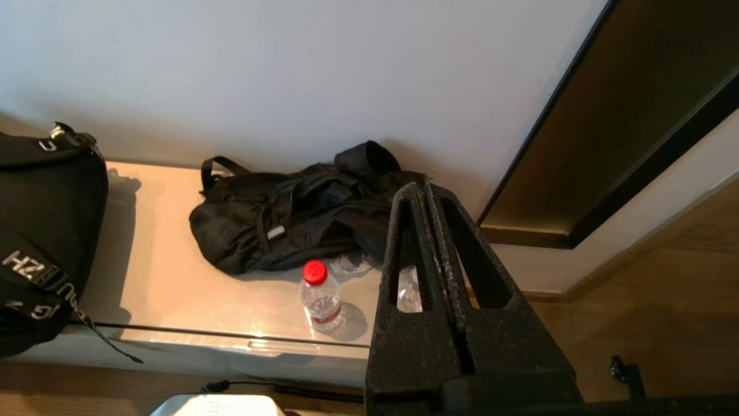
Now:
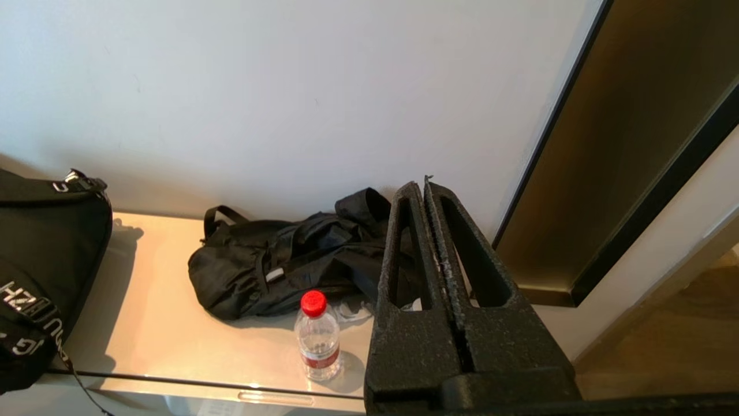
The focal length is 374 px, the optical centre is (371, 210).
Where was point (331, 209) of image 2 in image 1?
[330, 160]
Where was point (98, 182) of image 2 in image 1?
[86, 137]
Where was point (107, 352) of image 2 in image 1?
[122, 305]
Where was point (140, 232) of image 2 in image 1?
[137, 183]
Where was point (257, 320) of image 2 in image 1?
[261, 273]
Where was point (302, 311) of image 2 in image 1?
[305, 279]
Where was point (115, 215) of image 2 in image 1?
[109, 165]
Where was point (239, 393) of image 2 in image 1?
[249, 342]
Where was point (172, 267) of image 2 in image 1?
[174, 218]
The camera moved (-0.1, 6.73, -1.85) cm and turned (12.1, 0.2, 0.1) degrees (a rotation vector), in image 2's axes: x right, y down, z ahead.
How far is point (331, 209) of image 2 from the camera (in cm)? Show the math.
Match in image 1: (330, 160)
Lens distortion: small
Corrected for the turn = (330, 160) rotated by (-12.1, -0.2, -0.1) degrees = (329, 239)
Shift in y = 239 − 209 = 30 px
Pixels from centre = 239 − 210 = 29 px
Depth = (focal length × move down − pixels from centre × move ahead) / shift = (374 × 6.73 − 29 × (-1.85)) / 30 = (2517.02 − (-53.65)) / 30 = 2570.67 / 30 = 85.7 cm
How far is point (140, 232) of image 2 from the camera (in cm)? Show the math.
Match in image 1: (137, 183)
Lens distortion: small
Corrected for the turn = (137, 183) rotated by (-12.1, -0.2, -0.1) degrees = (133, 263)
Shift in y = 263 − 232 = 31 px
Pixels from centre = 263 − 210 = 53 px
Depth = (focal length × move down − pixels from centre × move ahead) / shift = (374 × 6.73 − 53 × (-1.85)) / 31 = (2517.02 − (-98.05)) / 31 = 2615.07 / 31 = 84.4 cm
